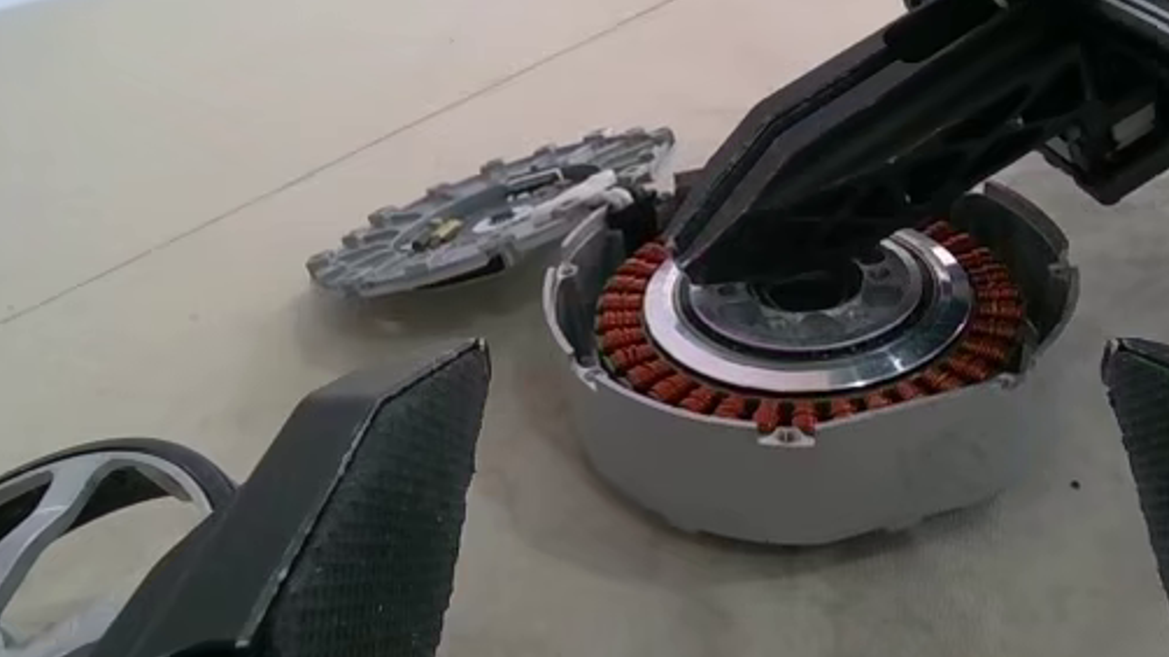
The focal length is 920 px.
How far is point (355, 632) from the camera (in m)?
0.068
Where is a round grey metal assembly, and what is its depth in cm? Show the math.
Location: (473, 227)
Edge pixels: (326, 289), (671, 141)
Size in pixels = √((671 - 326)² + (289 - 141)²) = 375 px
Actual size ≈ 8.6 cm
Distance = focal length · actual size / size in pixels = 920 · 8.6 / 375 = 21.1 cm
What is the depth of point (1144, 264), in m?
0.200
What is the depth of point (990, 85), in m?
0.144
